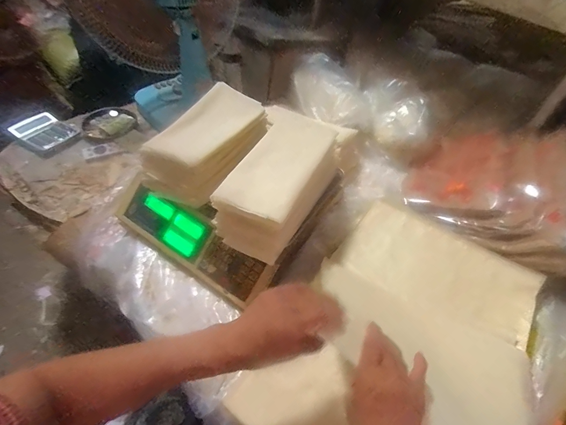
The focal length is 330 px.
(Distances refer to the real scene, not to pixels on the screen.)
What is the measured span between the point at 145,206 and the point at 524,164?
785 mm

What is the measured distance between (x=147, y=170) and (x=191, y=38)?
497 millimetres

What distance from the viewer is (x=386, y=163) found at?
804 millimetres

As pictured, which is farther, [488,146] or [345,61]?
[345,61]

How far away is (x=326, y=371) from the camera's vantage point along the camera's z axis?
0.476m

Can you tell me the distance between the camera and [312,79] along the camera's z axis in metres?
0.881

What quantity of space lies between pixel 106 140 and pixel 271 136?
54.4cm

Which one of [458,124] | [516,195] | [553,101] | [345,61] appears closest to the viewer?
[516,195]

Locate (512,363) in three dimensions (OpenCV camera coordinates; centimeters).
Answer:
(34.7, 22.8, 48.5)

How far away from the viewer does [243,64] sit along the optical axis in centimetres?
100.7

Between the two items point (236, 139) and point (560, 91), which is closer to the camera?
point (236, 139)

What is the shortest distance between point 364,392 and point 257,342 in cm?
11.4

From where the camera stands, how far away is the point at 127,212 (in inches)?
25.61

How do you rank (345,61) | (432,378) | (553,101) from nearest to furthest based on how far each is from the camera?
1. (432,378)
2. (553,101)
3. (345,61)

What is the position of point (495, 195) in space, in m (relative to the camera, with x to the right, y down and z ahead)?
(0.433, -0.035, 0.654)

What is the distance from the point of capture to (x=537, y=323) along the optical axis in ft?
1.846

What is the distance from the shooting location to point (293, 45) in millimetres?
937

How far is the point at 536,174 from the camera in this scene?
0.660 meters

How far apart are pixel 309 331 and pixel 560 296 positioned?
54.1 cm

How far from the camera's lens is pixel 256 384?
0.481 metres

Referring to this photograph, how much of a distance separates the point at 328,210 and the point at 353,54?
0.674 metres

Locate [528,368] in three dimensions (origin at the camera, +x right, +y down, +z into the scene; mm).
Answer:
(370, 235, 484)

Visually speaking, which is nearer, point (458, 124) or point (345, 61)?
point (458, 124)
